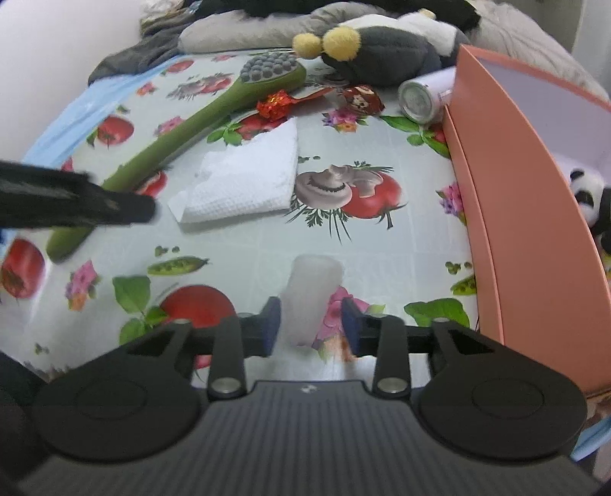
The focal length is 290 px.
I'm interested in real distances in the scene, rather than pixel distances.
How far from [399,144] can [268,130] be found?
0.159 metres

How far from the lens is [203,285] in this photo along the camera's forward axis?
0.214 m

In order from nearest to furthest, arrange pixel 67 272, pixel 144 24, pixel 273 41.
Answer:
pixel 67 272
pixel 273 41
pixel 144 24

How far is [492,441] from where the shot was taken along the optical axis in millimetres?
36

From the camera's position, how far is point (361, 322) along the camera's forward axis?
0.109 m

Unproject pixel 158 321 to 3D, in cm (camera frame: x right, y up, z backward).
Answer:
(-11.9, -6.6, -19.5)

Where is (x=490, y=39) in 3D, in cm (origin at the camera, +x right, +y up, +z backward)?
(41.5, 45.3, -42.6)

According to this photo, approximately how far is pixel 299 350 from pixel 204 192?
15.5 centimetres

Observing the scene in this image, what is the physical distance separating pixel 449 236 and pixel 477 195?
1.73 inches

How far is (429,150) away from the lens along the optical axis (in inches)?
11.78

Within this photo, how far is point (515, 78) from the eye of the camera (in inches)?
9.22

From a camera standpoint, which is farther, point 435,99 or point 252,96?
point 252,96

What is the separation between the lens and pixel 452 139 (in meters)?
0.283

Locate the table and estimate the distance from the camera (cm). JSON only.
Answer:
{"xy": [244, 244], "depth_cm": 23.6}

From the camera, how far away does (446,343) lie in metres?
0.078

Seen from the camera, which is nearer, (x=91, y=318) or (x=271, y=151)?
(x=91, y=318)

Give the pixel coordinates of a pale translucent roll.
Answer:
[311,294]

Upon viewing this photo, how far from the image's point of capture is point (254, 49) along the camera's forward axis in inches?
21.25

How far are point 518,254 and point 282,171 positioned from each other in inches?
8.33

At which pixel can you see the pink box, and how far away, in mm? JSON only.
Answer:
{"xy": [535, 229], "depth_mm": 123}
